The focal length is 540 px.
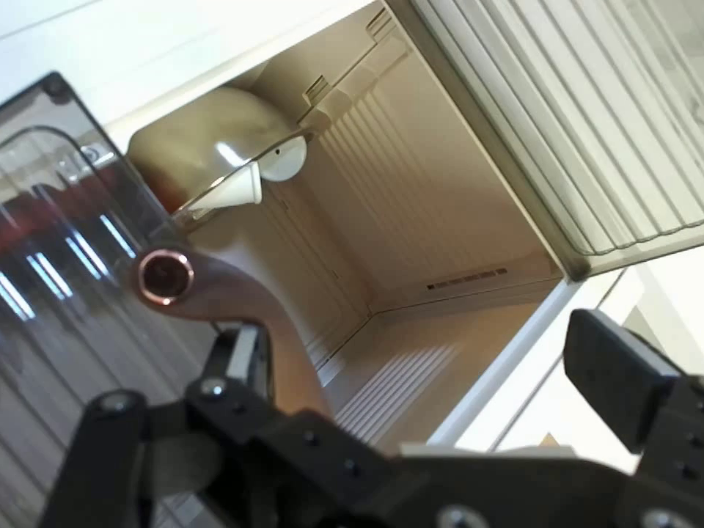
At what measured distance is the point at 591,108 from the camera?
276mm

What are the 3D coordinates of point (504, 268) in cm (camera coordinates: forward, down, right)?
(42.9, 0.4, 11.8)

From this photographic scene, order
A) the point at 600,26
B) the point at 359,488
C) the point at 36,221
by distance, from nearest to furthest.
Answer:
the point at 359,488
the point at 36,221
the point at 600,26

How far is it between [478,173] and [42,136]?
0.904 feet

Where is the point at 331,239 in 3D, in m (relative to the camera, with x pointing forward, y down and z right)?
(0.577, -0.026, -0.022)

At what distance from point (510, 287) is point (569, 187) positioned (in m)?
0.144

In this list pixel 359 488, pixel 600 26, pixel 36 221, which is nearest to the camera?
pixel 359 488

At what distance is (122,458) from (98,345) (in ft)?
0.413

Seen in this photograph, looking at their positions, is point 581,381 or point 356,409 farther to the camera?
point 356,409

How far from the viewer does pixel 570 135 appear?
0.950ft

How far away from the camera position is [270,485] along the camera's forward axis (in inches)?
3.72

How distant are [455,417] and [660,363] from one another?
164 millimetres

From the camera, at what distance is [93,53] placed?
21.6cm

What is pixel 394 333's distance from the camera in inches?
21.25

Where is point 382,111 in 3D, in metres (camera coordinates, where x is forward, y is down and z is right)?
(0.411, -0.116, 0.023)

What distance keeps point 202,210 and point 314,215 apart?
0.723 ft

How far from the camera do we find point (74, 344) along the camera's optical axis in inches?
7.76

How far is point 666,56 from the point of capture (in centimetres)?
25.0

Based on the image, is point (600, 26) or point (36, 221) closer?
point (36, 221)

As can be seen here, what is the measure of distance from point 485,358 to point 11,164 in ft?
1.021

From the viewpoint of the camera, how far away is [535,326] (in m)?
0.313

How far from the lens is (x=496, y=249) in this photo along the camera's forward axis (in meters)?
0.421
